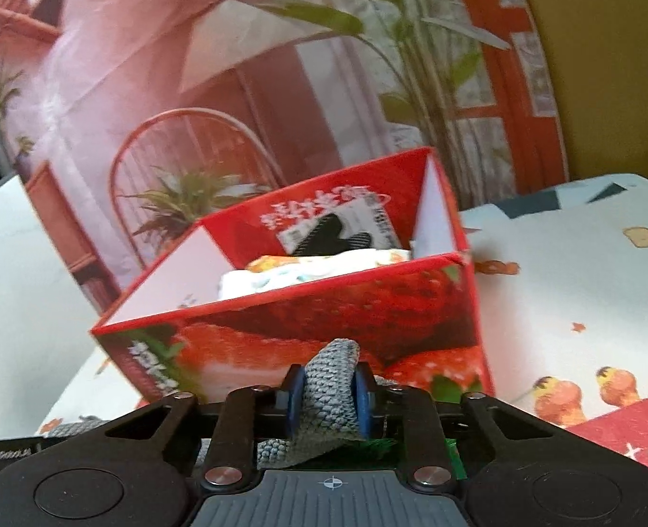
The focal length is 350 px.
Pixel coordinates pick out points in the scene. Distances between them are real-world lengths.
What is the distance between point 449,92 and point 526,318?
15.84 inches

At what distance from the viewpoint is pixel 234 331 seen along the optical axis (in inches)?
8.64

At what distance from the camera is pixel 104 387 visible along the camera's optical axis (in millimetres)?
437

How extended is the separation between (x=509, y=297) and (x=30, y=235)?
1.329 meters

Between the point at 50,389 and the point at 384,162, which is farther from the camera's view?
the point at 50,389

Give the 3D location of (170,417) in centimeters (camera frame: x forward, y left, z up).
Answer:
(7.5, 3.7, -3.6)

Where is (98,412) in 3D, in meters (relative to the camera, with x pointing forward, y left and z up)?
(0.385, 0.307, -0.194)

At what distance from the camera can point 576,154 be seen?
1.621 ft

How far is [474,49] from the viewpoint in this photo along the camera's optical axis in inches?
18.17

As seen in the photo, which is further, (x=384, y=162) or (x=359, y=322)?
(x=384, y=162)

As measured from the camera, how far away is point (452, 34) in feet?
1.501

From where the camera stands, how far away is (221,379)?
0.254 meters

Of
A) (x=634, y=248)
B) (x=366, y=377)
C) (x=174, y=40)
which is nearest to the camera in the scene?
(x=366, y=377)

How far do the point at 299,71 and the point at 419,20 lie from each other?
0.213 m

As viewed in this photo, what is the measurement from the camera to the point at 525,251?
352mm

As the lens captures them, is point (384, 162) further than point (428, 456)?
Yes

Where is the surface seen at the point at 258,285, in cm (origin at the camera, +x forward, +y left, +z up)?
(33.8, 6.3, -2.1)

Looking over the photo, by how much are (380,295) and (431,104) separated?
1.530ft

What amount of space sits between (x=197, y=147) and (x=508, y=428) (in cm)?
67.7

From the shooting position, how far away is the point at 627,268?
0.838 ft

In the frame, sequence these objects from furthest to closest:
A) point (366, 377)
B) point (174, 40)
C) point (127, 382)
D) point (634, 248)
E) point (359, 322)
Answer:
point (174, 40)
point (127, 382)
point (634, 248)
point (359, 322)
point (366, 377)

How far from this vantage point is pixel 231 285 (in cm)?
35.1

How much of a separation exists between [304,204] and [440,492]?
1.252 ft
